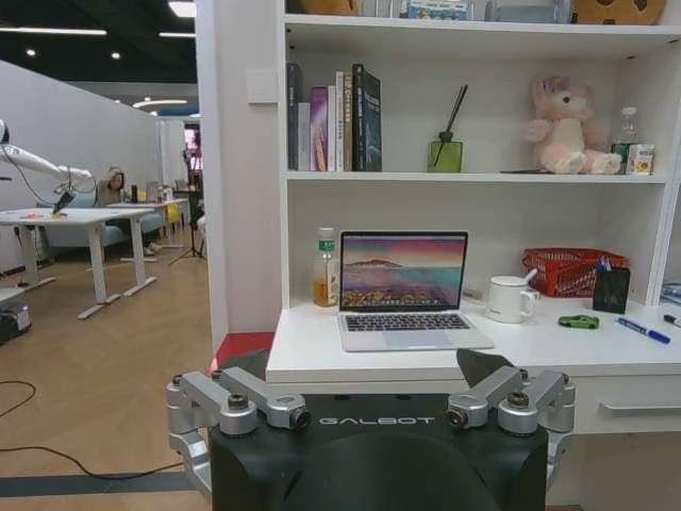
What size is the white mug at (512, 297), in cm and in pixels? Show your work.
Actual size ~ 11.0 cm
Edges: (509, 323), (515, 277)
Size in pixels = sqrt((515 - 509)**2 + (323 - 277)**2) = 46 px
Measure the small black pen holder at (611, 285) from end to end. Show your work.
Actual size ~ 11.2 cm
Edges: (608, 311), (614, 267)
Size in pixels = sqrt((614 - 608)**2 + (311 - 267)**2) = 44 px
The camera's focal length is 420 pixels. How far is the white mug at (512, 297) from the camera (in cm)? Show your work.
Depth = focal length * actual size / size in pixels = 420 * 11.0 / 46 = 100.4 cm
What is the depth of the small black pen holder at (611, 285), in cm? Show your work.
Depth = focal length * actual size / size in pixels = 420 * 11.2 / 44 = 106.9 cm
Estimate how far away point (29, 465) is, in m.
1.603
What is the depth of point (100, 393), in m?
2.115
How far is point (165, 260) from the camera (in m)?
5.152
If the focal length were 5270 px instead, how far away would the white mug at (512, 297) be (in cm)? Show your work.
Depth = focal length * actual size / size in pixels = 5270 * 11.0 / 46 = 1260.2 cm
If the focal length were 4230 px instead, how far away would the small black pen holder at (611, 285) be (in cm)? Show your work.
Depth = focal length * actual size / size in pixels = 4230 * 11.2 / 44 = 1076.7 cm
